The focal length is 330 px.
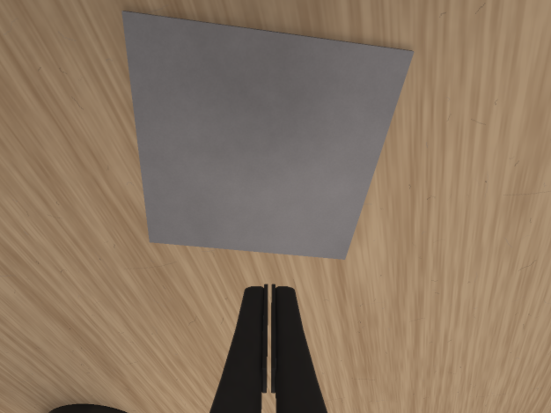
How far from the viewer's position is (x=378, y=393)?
0.878 ft

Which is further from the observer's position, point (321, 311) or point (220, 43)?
point (321, 311)

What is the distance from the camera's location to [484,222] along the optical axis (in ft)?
0.557

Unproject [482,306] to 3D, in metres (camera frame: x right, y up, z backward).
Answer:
(0.131, -0.063, -0.207)

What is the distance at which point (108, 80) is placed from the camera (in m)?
0.129

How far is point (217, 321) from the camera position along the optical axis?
0.214 meters

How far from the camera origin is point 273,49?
0.396ft

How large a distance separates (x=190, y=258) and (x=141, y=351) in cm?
10.2

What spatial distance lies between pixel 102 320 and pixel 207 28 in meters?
0.189

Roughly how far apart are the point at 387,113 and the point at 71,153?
138mm

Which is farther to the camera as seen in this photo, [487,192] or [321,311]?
[321,311]

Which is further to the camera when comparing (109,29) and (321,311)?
(321,311)

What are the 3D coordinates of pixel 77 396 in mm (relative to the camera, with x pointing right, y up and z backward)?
(-163, -156, -268)

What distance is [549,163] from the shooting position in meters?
0.151

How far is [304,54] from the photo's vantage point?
0.122m

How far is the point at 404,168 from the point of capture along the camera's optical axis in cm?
15.2

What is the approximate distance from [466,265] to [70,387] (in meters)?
0.302
